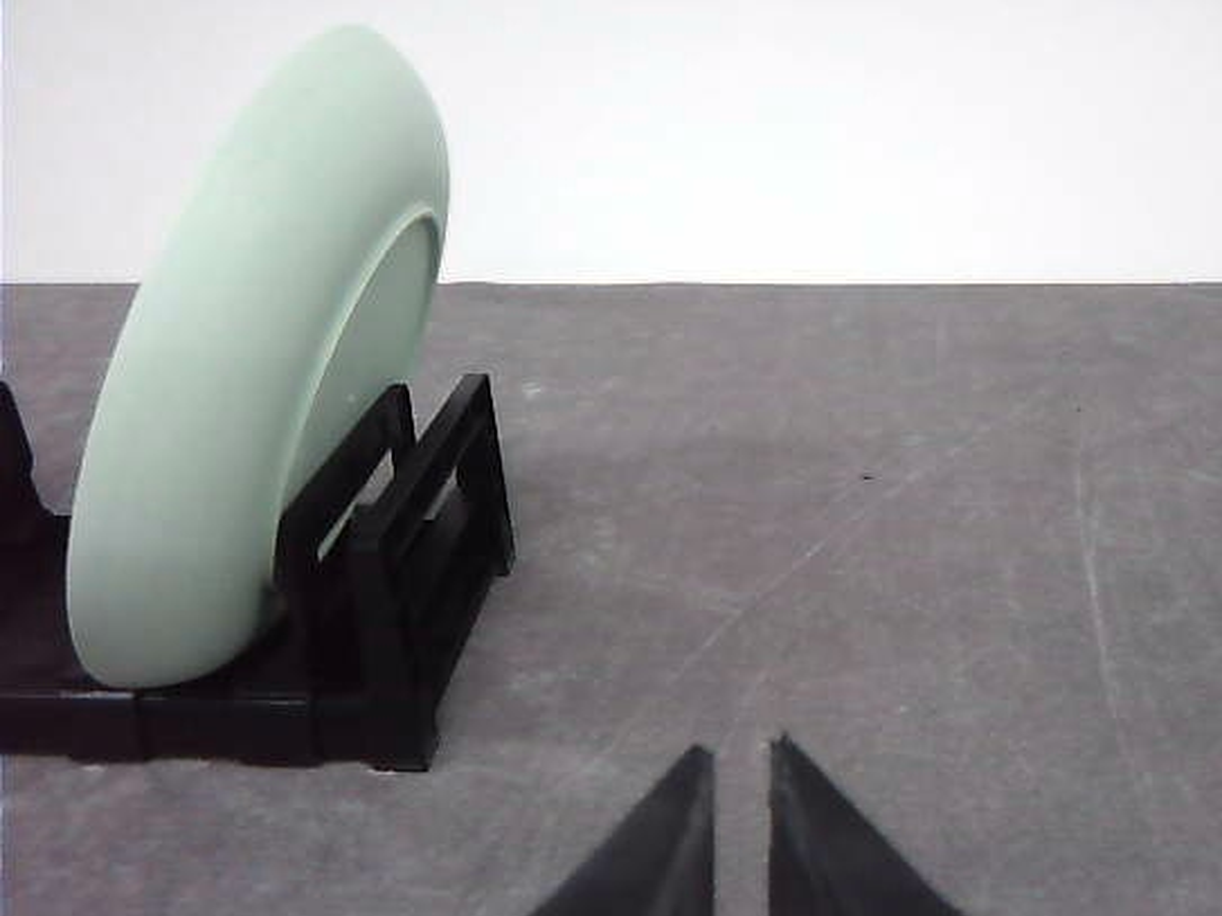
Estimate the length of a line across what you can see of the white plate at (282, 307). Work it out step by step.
Physical span: about 17.5 cm
Opposite edges: (87, 671), (414, 75)
Apparent span = sqrt((414 - 87)^2 + (671 - 75)^2) = 680 px
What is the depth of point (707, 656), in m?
0.347
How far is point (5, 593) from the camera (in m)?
0.369
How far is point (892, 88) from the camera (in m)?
0.639
